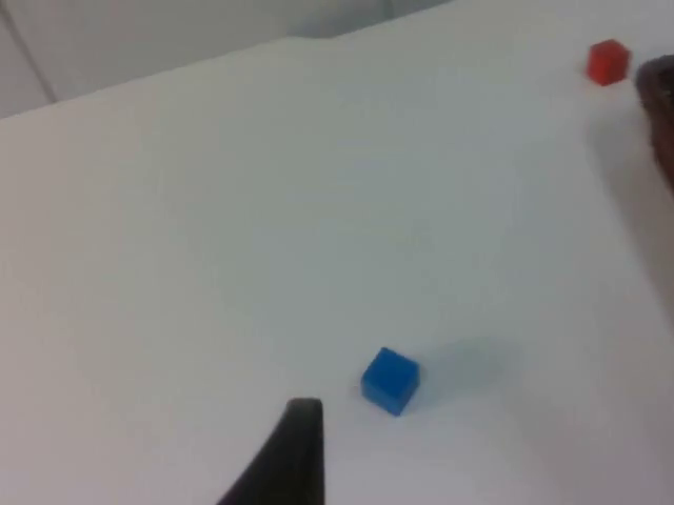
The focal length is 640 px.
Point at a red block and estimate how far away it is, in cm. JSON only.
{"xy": [608, 61], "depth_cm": 61.4}
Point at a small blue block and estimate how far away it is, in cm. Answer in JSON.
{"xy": [391, 379], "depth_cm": 42.0}
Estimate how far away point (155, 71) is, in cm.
71.6
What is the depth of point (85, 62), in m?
0.680
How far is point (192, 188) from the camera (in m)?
0.596
